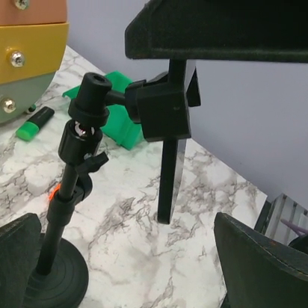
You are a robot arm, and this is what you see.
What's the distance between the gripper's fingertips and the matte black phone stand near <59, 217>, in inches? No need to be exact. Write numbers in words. five inches
